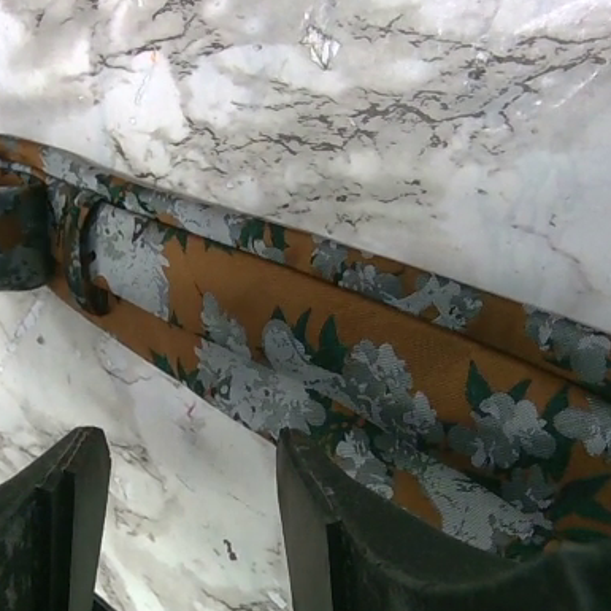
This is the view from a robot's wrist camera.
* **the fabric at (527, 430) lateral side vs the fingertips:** right
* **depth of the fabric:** 13.9 centimeters
